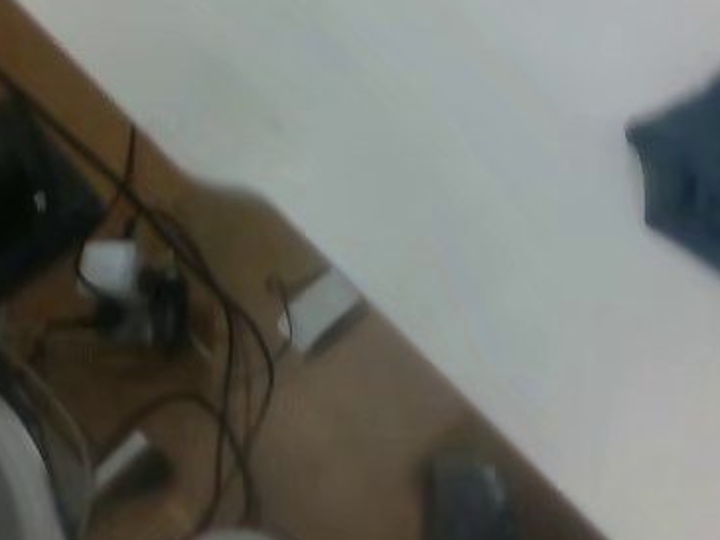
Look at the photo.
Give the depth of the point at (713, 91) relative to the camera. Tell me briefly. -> Roughly 0.64 m.
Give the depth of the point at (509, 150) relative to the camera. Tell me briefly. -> Roughly 0.65 m.
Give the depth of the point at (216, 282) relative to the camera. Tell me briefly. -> Roughly 1.59 m.
